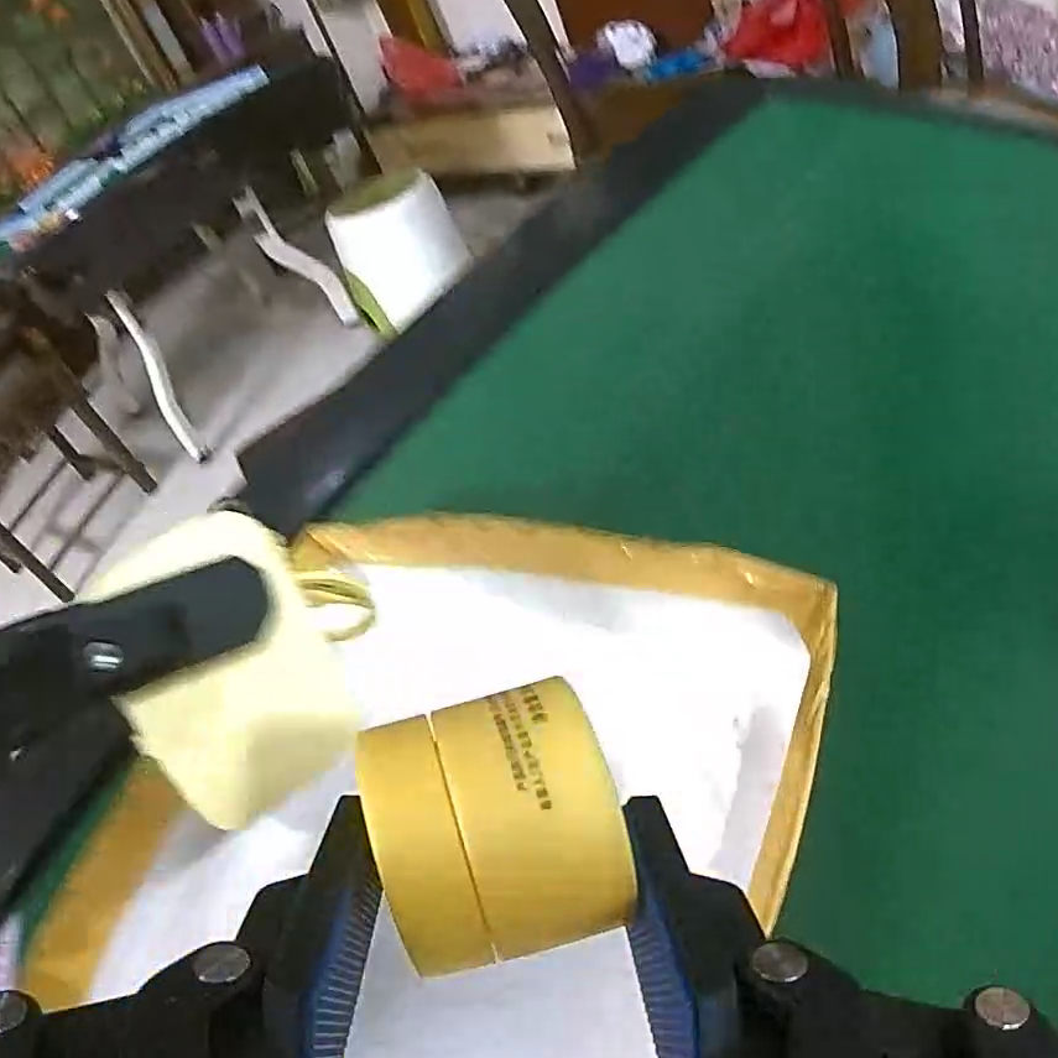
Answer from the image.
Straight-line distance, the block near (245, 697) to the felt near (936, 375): 28.2 cm.
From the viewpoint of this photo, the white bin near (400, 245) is 151.8 cm away.
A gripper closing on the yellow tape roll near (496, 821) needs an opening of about 3.5 cm.
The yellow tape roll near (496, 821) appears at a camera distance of 10.3 cm.
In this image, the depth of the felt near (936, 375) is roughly 26.4 cm.
